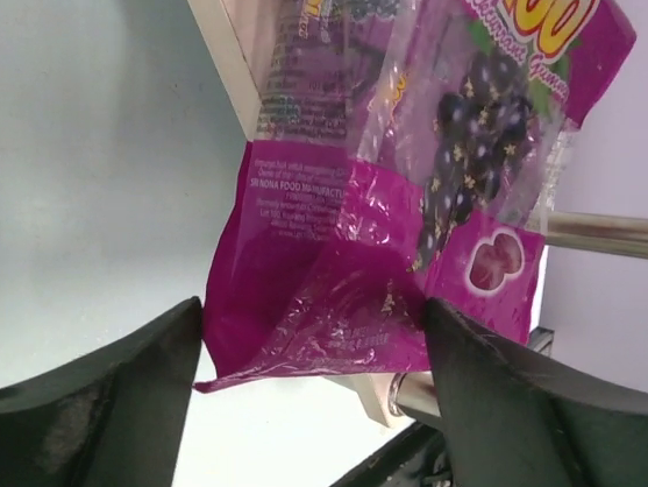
- In this picture, how far from the camera is the spot at x=579, y=362? (in meters) Format: JSON
- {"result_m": 0.721}
- Work out how far the spot at x=66, y=36 is from the camera's viewpoint. (in meters) Format: JSON
- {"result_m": 0.159}
- I'd like to know the distance between the spot at x=243, y=485 and the spot at x=579, y=362. (in meters) Format: JSON
- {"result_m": 0.653}
- is the spot at x=83, y=207 further away than 0.34 metres from cam
Format: JSON
- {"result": false}
- Where along the depth axis is the spot at x=243, y=485, counting from the camera? (in meters) Format: JSON
- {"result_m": 0.255}
- Find the depth of the spot at x=324, y=397. (in meters) Format: JSON
- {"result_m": 0.302}
- Distance from the spot at x=42, y=7 to the spot at x=324, y=397? (in meters) Format: JSON
- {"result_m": 0.254}
- What is the depth value of the spot at x=42, y=7? (in meters) Format: JSON
- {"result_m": 0.153}
